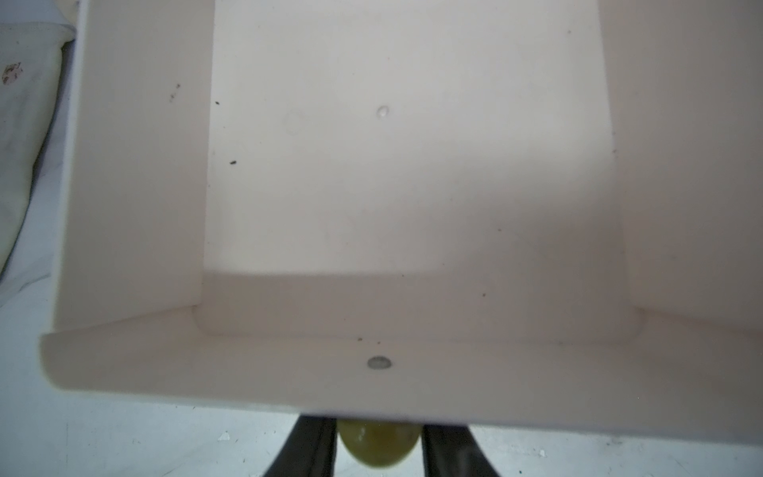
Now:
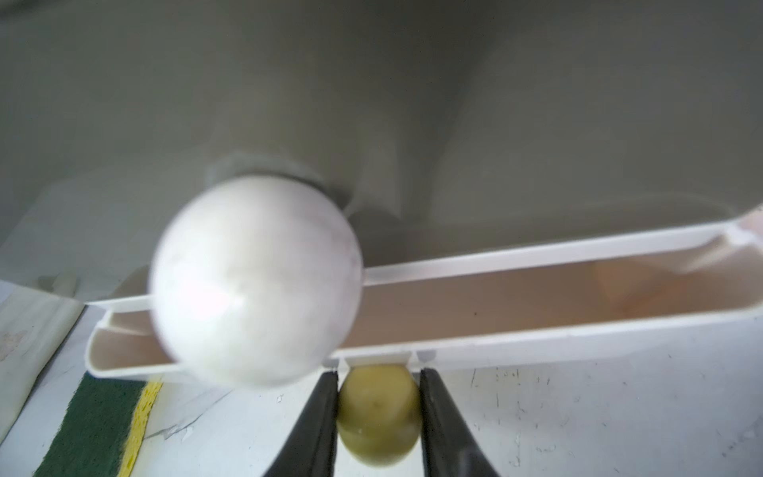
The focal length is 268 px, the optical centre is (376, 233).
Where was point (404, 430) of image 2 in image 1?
moved
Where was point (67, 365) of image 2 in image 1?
[62, 156]
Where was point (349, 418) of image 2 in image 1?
moved
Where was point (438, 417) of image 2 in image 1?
on the gripper
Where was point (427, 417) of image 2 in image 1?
on the gripper
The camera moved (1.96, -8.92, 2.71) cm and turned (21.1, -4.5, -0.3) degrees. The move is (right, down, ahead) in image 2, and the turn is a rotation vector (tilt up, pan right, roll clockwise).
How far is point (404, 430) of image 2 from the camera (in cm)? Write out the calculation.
In image 1: it moved, so can't triangulate
Depth ≈ 7.8 cm
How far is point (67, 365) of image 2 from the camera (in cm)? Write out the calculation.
In image 1: (62, 156)
Lens distortion: small, but non-square pixels can throw off triangulation
Depth ≈ 26.1 cm
